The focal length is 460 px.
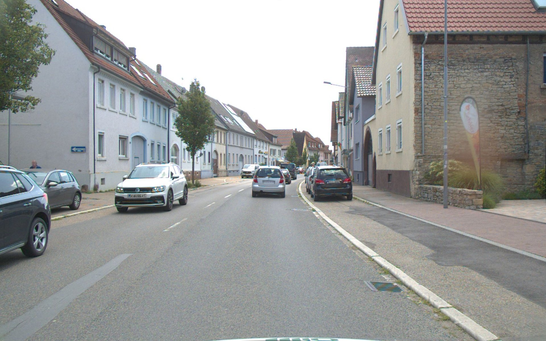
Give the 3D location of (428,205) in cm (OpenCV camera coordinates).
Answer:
(538, 127, 1630)

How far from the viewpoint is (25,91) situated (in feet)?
38.9

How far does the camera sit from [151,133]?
35759 millimetres

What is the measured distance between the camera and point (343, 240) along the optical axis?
10.1 m

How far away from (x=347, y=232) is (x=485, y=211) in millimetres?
5298

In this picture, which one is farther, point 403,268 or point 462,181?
point 462,181

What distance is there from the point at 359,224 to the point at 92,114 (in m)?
18.4

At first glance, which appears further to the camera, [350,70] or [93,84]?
[350,70]

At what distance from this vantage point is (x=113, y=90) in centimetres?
2861

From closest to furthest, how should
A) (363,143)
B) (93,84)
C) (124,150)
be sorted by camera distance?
(93,84)
(124,150)
(363,143)

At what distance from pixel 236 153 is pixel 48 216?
6720 centimetres

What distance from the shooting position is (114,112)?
28.4 meters

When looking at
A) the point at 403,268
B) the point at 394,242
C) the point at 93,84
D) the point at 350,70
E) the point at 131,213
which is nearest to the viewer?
the point at 403,268

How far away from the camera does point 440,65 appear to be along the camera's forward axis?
20.4 m

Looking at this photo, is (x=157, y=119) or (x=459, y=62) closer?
(x=459, y=62)

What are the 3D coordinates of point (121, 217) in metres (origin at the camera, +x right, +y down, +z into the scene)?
(-4.89, 1.47, 14.36)

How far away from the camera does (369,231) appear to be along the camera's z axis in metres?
11.0

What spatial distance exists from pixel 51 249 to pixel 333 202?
1330 centimetres

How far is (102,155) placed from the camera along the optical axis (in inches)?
1062

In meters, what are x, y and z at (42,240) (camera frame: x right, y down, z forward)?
(-4.17, 1.24, 8.15)

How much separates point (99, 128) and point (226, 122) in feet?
150

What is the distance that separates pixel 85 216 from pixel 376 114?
19.3m

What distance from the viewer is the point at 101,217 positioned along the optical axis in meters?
14.5
